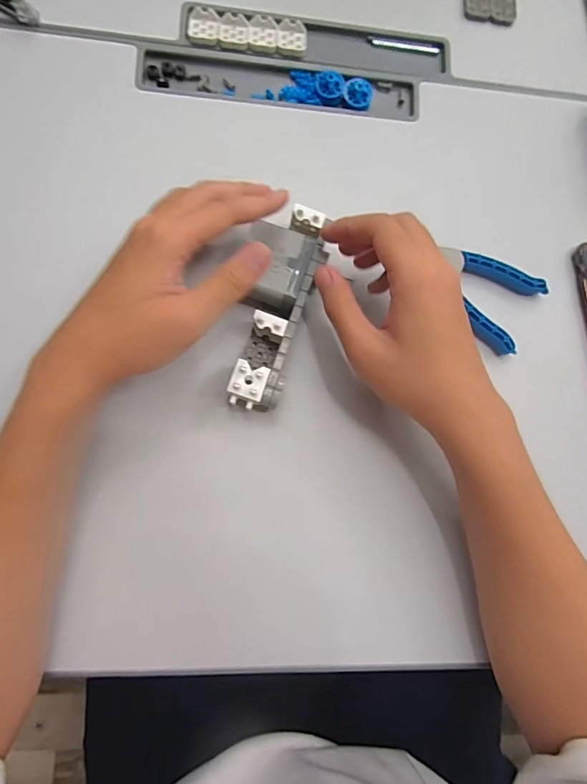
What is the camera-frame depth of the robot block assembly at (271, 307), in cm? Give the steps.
Edges: (296, 203), (264, 412)
True span across the view: about 15.9 cm
Apparent span = sqrt((296 - 264)^2 + (412 - 203)^2) = 211 px
Focal length: about 430 px
Depth = focal length * true span / apparent span = 430 * 15.9 / 211 = 32.4 cm
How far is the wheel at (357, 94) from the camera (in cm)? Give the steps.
Edges: (357, 77), (357, 111)
True span across the view: about 3.0 cm
Apparent span = 111 - 77 = 34 px
Depth = focal length * true span / apparent span = 430 * 3.0 / 34 = 37.9 cm
